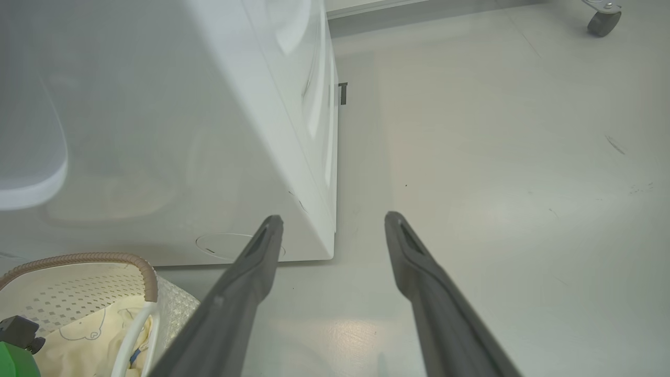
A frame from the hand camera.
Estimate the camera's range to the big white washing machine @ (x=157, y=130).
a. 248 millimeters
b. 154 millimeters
b. 154 millimeters
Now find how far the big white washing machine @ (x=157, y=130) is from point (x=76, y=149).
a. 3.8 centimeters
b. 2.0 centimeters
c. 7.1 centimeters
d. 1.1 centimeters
c. 7.1 centimeters
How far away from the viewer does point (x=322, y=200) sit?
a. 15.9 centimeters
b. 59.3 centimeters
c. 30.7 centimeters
c. 30.7 centimeters
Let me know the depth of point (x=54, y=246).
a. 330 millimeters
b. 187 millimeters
a. 330 millimeters
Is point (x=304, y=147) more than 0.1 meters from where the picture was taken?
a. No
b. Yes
b. Yes
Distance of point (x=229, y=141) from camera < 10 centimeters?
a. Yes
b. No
b. No
